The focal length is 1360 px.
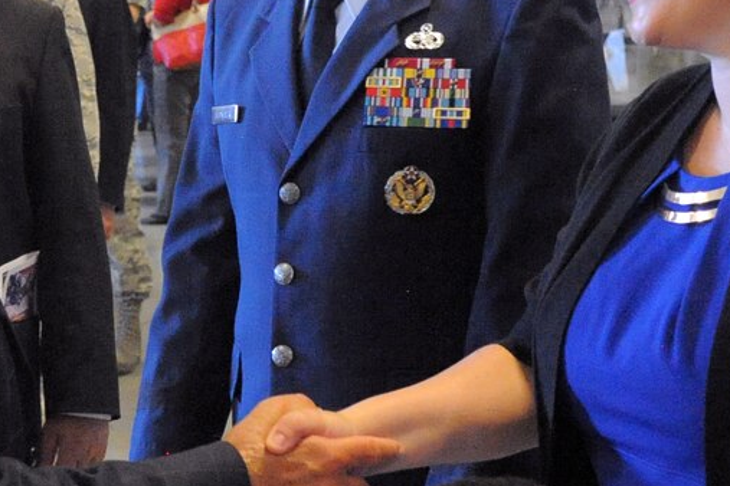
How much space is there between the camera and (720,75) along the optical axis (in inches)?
54.9

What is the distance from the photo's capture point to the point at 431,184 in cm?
174

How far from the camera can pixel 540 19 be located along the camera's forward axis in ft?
5.66

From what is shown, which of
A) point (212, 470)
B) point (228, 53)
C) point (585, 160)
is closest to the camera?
point (212, 470)

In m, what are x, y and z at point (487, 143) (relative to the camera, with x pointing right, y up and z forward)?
(0.16, 0.13, 1.75)

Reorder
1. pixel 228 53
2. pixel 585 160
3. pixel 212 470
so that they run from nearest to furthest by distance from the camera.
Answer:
pixel 212 470
pixel 585 160
pixel 228 53

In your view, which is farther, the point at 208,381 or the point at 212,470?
the point at 208,381

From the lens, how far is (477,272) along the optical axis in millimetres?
1785

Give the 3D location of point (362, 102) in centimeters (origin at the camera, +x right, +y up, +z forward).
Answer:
(0, 18, 175)

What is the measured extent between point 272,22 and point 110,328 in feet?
1.92

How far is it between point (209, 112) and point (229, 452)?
30.1 inches

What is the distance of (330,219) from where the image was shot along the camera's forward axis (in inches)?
68.7

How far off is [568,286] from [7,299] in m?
0.94

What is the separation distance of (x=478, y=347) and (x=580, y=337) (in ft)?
0.95

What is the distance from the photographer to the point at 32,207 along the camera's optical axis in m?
2.13

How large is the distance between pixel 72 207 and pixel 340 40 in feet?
1.89

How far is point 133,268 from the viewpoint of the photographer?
4782mm

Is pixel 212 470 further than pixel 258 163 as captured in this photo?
No

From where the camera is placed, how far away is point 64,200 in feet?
6.94

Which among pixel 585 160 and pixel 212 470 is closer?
pixel 212 470

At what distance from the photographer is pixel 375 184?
1736 mm

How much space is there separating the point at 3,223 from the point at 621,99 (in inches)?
195

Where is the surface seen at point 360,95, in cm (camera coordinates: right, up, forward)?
(-1, 19, 175)
